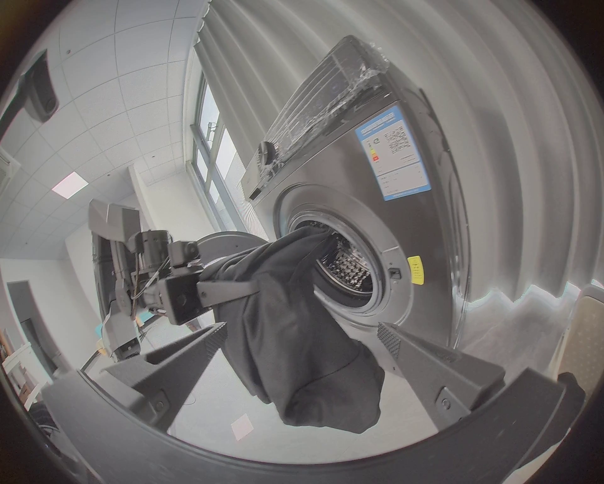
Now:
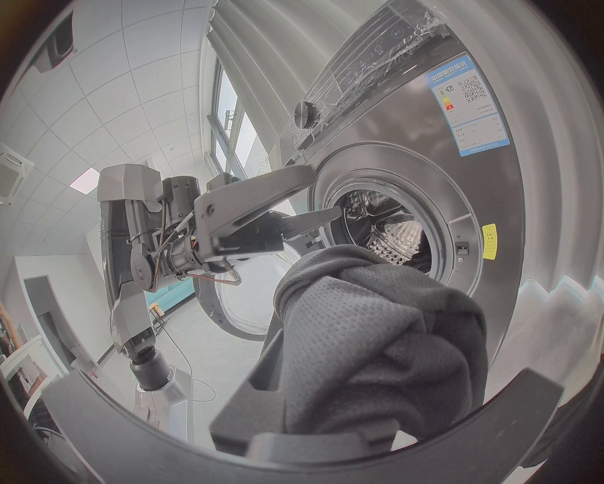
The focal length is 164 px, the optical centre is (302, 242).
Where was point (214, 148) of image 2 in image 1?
[196, 157]
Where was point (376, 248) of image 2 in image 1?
[342, 263]
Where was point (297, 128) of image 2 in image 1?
[260, 164]
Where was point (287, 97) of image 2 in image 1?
[263, 118]
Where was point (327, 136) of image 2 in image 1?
[283, 174]
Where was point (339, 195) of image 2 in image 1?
[297, 222]
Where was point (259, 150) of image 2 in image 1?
[238, 164]
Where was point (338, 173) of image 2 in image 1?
[295, 205]
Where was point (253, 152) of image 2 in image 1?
[233, 165]
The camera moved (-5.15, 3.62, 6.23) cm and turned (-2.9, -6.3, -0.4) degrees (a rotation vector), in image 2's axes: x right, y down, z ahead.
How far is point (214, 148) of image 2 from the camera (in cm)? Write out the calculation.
In image 1: (196, 157)
Lens distortion: too large to triangulate
Depth ≈ 305.8 cm
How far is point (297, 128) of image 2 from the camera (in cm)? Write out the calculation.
In image 1: (260, 164)
Lens distortion: too large to triangulate
Depth ≈ 34.1 cm
